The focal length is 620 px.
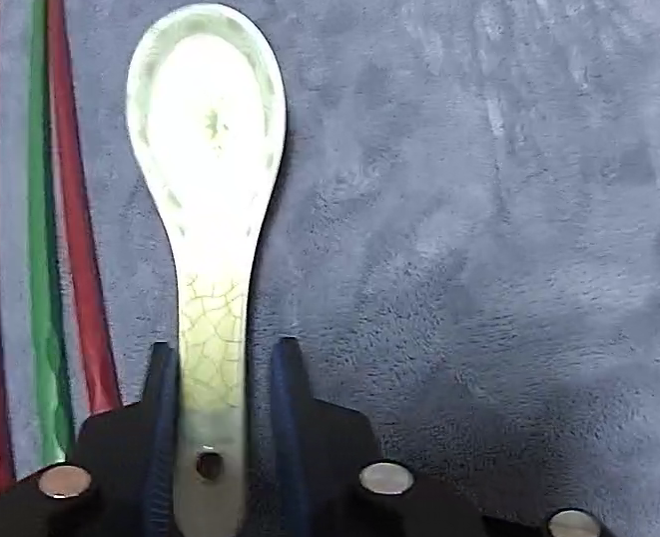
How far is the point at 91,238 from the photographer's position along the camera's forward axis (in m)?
0.143

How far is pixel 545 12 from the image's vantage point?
162mm

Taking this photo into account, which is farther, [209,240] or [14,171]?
[14,171]

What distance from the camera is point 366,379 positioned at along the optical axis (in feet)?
0.424

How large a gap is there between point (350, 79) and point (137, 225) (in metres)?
0.067

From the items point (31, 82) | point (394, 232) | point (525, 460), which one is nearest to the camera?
point (525, 460)

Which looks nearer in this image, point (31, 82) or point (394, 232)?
point (394, 232)

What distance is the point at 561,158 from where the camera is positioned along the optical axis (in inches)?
5.71

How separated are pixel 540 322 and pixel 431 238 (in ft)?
0.103

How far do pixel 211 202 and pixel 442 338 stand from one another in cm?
5.9

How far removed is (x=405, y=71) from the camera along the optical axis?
0.157 meters

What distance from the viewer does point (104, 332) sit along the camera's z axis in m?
0.134

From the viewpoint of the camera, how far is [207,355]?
0.409 ft

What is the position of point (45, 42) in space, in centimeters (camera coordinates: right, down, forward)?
(-8.7, -7.0, 16.8)

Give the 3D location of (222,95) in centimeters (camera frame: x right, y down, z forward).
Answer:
(-2.5, -4.0, 13.9)

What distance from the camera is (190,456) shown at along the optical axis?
11.6cm

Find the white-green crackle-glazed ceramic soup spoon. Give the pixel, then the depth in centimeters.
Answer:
(209, 129), 13.8 centimeters
